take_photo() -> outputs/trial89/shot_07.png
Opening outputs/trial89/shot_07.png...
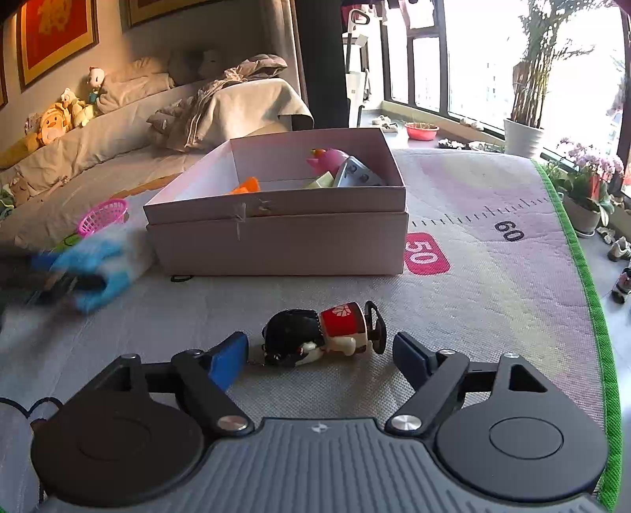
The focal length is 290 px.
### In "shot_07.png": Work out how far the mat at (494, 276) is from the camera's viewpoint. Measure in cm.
19.4 cm.

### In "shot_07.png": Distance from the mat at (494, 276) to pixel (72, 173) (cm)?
193.8 cm.

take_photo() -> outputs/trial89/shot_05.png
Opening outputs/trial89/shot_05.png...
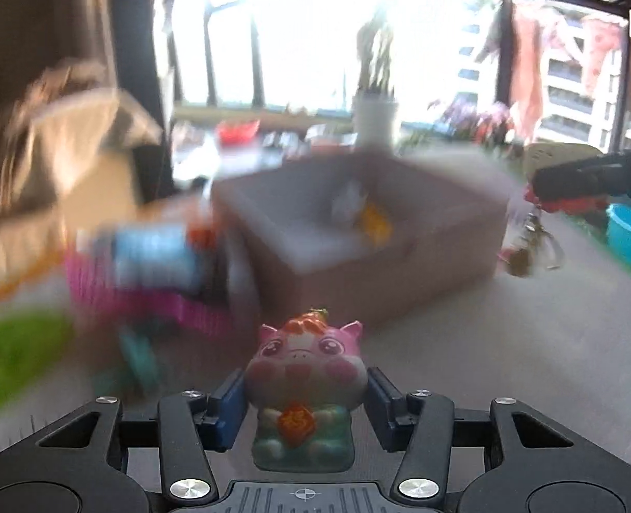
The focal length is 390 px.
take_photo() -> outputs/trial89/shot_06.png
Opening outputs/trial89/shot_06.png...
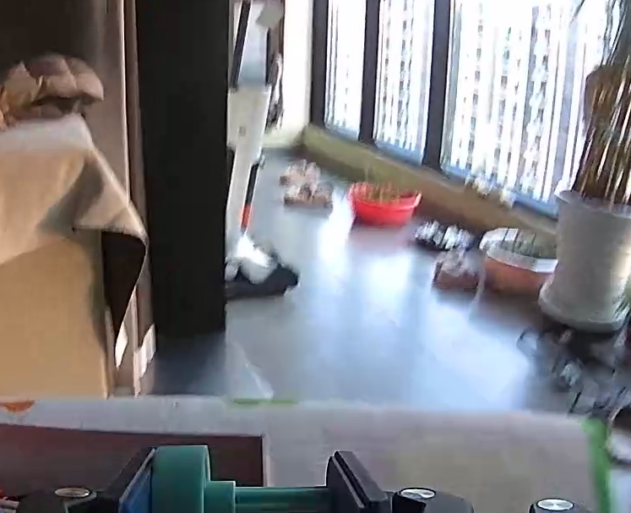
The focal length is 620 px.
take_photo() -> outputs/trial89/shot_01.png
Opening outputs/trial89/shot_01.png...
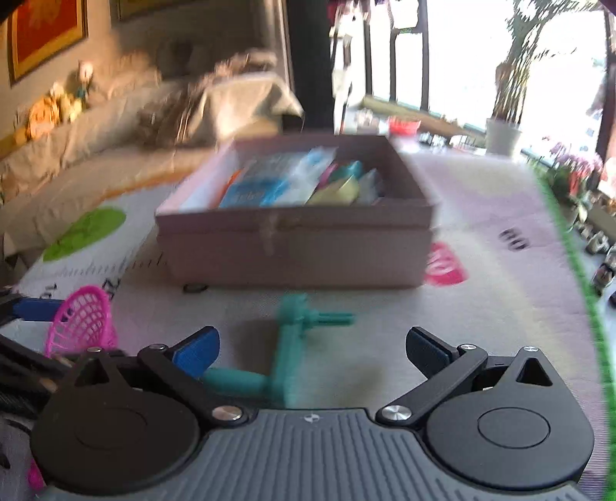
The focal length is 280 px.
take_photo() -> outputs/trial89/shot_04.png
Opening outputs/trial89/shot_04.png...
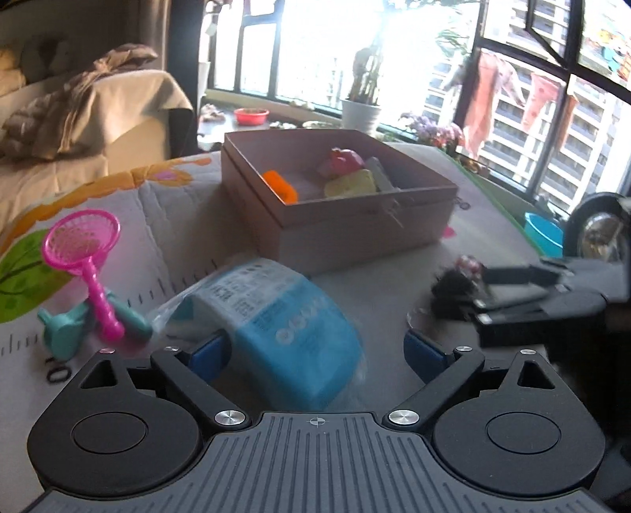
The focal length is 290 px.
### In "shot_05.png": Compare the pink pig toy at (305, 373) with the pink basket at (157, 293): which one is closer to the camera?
The pink pig toy.

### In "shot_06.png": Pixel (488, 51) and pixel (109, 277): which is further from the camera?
Pixel (488, 51).

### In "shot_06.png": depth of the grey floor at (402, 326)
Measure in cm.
191.1 cm.

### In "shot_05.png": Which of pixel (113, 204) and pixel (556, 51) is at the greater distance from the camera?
Pixel (556, 51).

